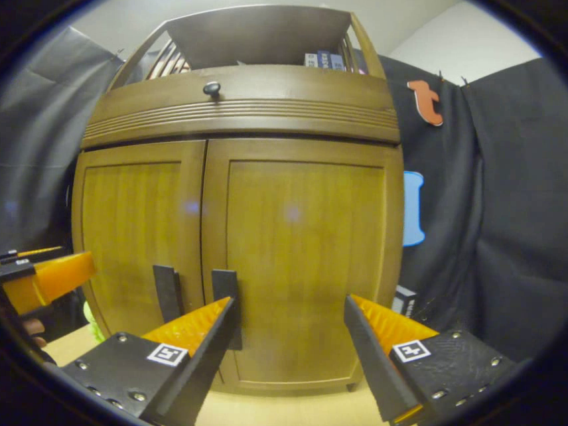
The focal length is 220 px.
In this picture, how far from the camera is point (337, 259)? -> roughly 267 millimeters
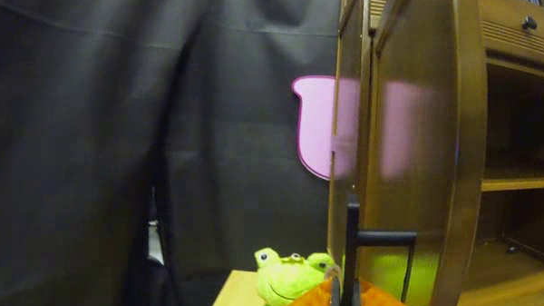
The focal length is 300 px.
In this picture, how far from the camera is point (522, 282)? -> roughly 401 millimeters
